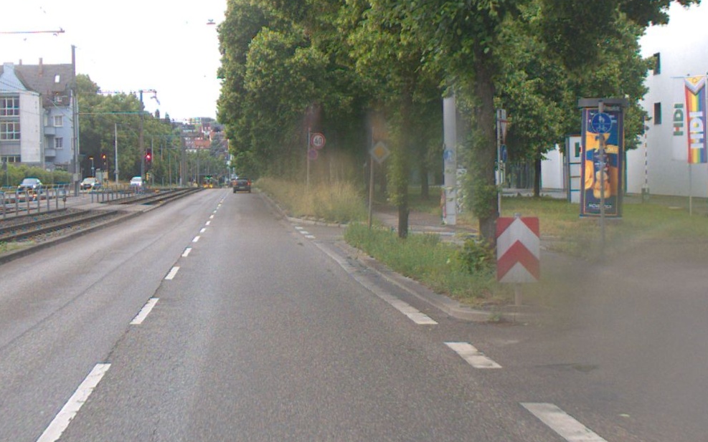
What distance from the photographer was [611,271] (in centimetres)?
2050

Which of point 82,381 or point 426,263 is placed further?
point 426,263

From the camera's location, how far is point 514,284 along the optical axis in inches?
563

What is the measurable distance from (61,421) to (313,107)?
46.1 meters

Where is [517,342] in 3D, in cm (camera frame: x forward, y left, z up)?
(1122, -155, -110)

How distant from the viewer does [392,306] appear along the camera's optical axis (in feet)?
47.1

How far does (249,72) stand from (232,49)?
358 centimetres

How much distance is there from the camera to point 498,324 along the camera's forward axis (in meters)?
12.5

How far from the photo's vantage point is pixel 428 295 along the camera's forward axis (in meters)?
15.7

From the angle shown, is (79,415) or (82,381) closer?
(79,415)

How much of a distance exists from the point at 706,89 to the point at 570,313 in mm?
46649

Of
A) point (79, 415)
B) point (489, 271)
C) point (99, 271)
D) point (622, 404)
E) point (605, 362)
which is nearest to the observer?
point (79, 415)

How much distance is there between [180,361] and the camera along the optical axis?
32.0 ft

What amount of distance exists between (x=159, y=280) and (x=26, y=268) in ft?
10.1

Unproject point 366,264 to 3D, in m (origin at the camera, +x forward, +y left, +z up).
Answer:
(21.62, -0.23, -0.77)

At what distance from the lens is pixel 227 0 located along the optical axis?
50.8 metres

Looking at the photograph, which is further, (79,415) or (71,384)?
(71,384)

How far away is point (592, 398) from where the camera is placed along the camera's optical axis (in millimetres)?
8496

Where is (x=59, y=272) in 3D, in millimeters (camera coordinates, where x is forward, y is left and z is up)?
(18512, 4761, -797)

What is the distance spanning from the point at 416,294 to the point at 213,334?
4.98m

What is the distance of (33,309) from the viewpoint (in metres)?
13.5

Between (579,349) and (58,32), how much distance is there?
27.7 metres

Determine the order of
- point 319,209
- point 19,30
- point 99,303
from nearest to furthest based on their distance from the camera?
point 99,303, point 19,30, point 319,209
